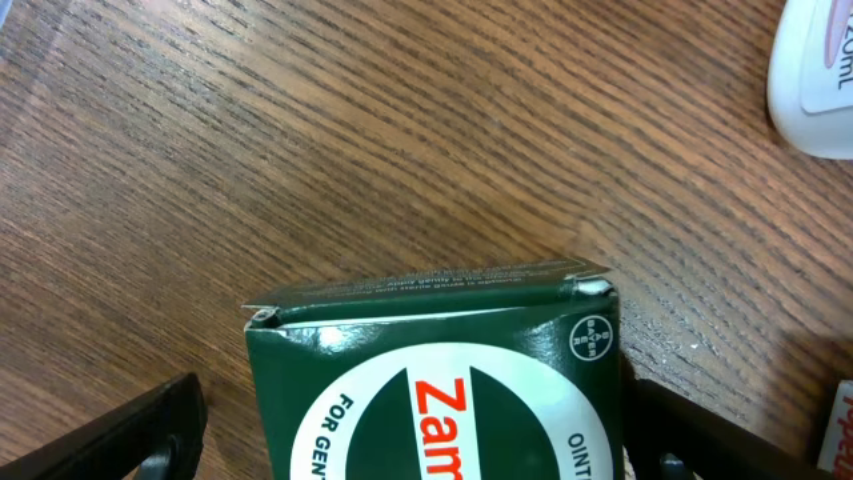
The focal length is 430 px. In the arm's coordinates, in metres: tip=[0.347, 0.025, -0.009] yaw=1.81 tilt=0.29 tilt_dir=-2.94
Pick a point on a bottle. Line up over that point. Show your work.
Bottle: pixel (809, 78)
Going straight down, the gripper lands at: (421, 397)
Gap right in the picture ≈ 0.065 m
Gap up in the picture ≈ 0.065 m
Picture right, in the arm's axes = (cos(yaw), sin(yaw)) = (cos(1.81), sin(1.81)) = (-0.237, 0.972)
Picture up, in the arm's axes = (-sin(yaw), cos(yaw)) = (-0.972, -0.237)
Move = gap right × picture right + gap up × picture up = 0.065 × (-0.237, 0.972) + 0.065 × (-0.972, -0.237) = (-0.079, 0.048) m
Target = tip + move = (0.347, 0.025) + (-0.079, 0.048) = (0.268, 0.073) m
Length of the move = √((-0.079)² + 0.048²) = 0.092 m
Lined up to begin with (within 0.02 m)? 0.092 ≥ 0.02, so no
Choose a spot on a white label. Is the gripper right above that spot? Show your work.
White label: pixel (828, 54)
Going straight down, the gripper lands at: (421, 397)
Gap right in the picture ≈ 0.065 m
Gap up in the picture ≈ 0.069 m
Picture right, in the arm's axes = (cos(yaw), sin(yaw)) = (cos(1.81), sin(1.81)) = (-0.237, 0.972)
Picture up, in the arm's axes = (-sin(yaw), cos(yaw)) = (-0.972, -0.237)
Move = gap right × picture right + gap up × picture up = 0.065 × (-0.237, 0.972) + 0.069 × (-0.972, -0.237) = (-0.082, 0.047) m
Target = tip + move = (0.347, 0.025) + (-0.082, 0.047) = (0.265, 0.072) m
Length of the move = √((-0.082)² + 0.047²) = 0.095 m
Lined up (within 0.02 m)? 0.095 ≥ 0.02, so no
